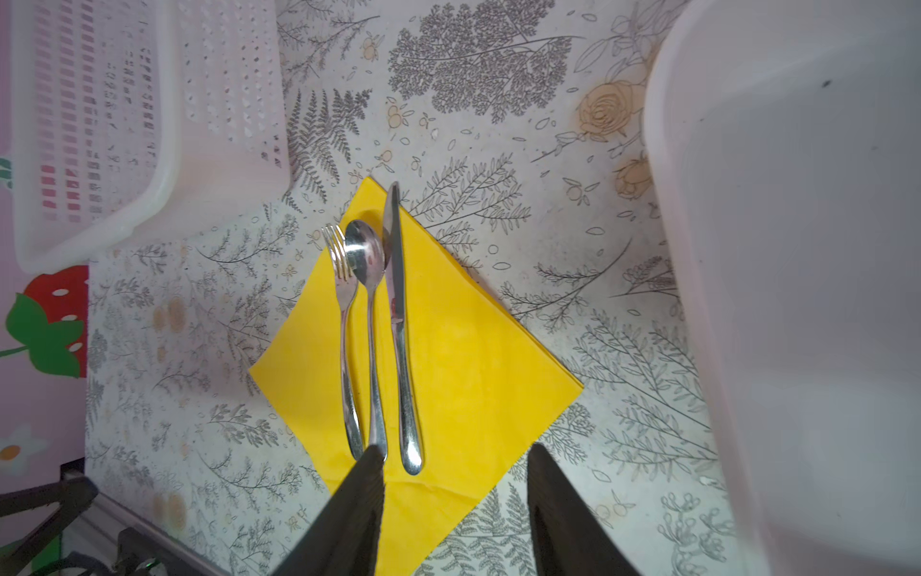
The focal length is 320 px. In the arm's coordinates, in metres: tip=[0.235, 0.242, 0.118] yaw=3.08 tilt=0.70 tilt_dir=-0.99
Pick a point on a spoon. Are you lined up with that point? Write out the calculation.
Spoon: at (362, 241)
Where the gripper would land if lowered vertically: (533, 385)
Gap right in the image ≈ -0.112 m
Gap up in the image ≈ 0.086 m
Image right, in the arm's axes = (cos(yaw), sin(yaw)) = (cos(3.08), sin(3.08)) = (-0.998, 0.062)
Image up, in the arm's axes = (-sin(yaw), cos(yaw)) = (-0.062, -0.998)
Move = gap right × image right + gap up × image up = -0.112 × (-0.998, 0.062) + 0.086 × (-0.062, -0.998) = (0.106, -0.093) m
Target = tip + move = (0.235, 0.242) + (0.106, -0.093) = (0.341, 0.149) m
Distance to move = √(0.106² + (-0.093)²) = 0.141 m
Lined up (within 0.02 m)? 0.141 ≥ 0.02, so no
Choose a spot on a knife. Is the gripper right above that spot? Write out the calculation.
Knife: at (395, 267)
Where the gripper would land if lowered vertically: (533, 385)
Gap right in the image ≈ -0.096 m
Gap up in the image ≈ 0.070 m
Image right, in the arm's axes = (cos(yaw), sin(yaw)) = (cos(3.08), sin(3.08)) = (-0.998, 0.062)
Image up, in the arm's axes = (-sin(yaw), cos(yaw)) = (-0.062, -0.998)
Move = gap right × image right + gap up × image up = -0.096 × (-0.998, 0.062) + 0.070 × (-0.062, -0.998) = (0.091, -0.076) m
Target = tip + move = (0.235, 0.242) + (0.091, -0.076) = (0.326, 0.166) m
Distance to move = √(0.091² + (-0.076)²) = 0.119 m
Lined up (within 0.02 m)? 0.119 ≥ 0.02, so no
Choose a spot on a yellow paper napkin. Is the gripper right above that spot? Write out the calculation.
Yellow paper napkin: at (494, 389)
Where the gripper would land if lowered vertically: (533, 385)
Gap right in the image ≈ -0.024 m
Gap up in the image ≈ -0.003 m
Image right, in the arm's axes = (cos(yaw), sin(yaw)) = (cos(3.08), sin(3.08)) = (-0.998, 0.062)
Image up, in the arm's axes = (-sin(yaw), cos(yaw)) = (-0.062, -0.998)
Move = gap right × image right + gap up × image up = -0.024 × (-0.998, 0.062) + (-0.003) × (-0.062, -0.998) = (0.024, 0.002) m
Target = tip + move = (0.235, 0.242) + (0.024, 0.002) = (0.259, 0.244) m
Distance to move = √(0.024² + 0.002²) = 0.024 m
Lined up (within 0.02 m)? 0.024 ≥ 0.02, so no
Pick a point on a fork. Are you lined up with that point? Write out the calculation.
Fork: at (347, 282)
Where the gripper would land if lowered vertically: (533, 385)
Gap right in the image ≈ -0.142 m
Gap up in the image ≈ 0.061 m
Image right, in the arm's axes = (cos(yaw), sin(yaw)) = (cos(3.08), sin(3.08)) = (-0.998, 0.062)
Image up, in the arm's axes = (-sin(yaw), cos(yaw)) = (-0.062, -0.998)
Move = gap right × image right + gap up × image up = -0.142 × (-0.998, 0.062) + 0.061 × (-0.062, -0.998) = (0.138, -0.070) m
Target = tip + move = (0.235, 0.242) + (0.138, -0.070) = (0.373, 0.172) m
Distance to move = √(0.138² + (-0.070)²) = 0.155 m
Lined up (within 0.02 m)? 0.155 ≥ 0.02, so no
